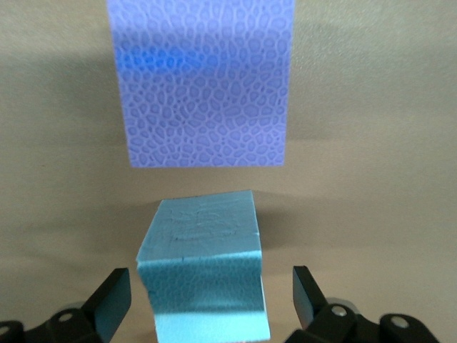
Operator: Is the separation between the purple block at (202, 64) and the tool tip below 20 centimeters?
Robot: Yes.
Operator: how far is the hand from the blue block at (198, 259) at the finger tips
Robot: 4.7 centimeters.
